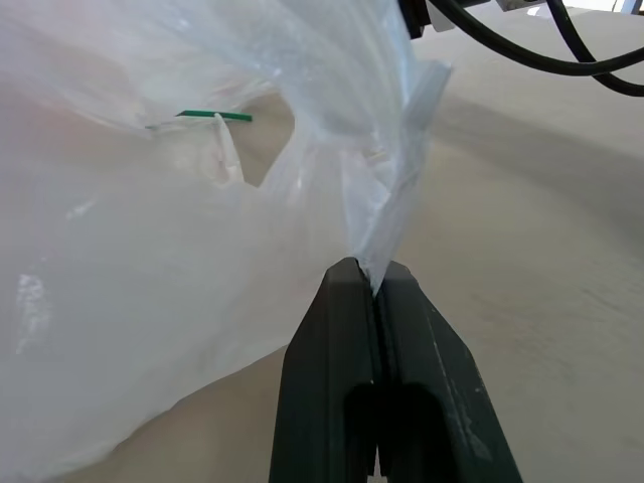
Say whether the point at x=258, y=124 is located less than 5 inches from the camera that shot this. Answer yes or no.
No.

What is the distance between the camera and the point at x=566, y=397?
4.3 inches.

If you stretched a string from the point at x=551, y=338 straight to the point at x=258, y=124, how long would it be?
7.8 inches.

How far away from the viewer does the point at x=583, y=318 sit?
5.2 inches.

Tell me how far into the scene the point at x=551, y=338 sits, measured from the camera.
4.9 inches.

